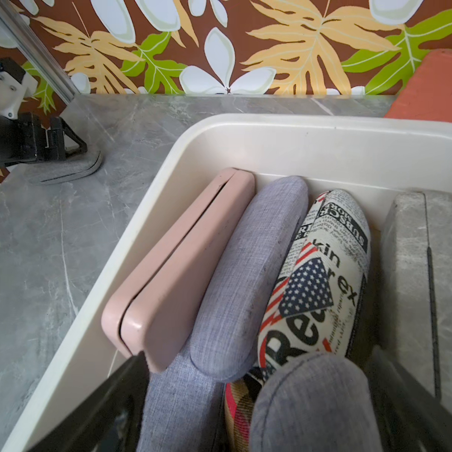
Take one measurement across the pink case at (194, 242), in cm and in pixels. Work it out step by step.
Actual size ~ 15.4 cm
Edge pixels: (125, 355), (240, 170)
Size in pixels = sqrt((240 - 125)**2 + (355 - 170)**2) = 218 px
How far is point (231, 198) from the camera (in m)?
0.206
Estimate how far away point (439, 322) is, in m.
0.135
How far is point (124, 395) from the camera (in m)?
0.083
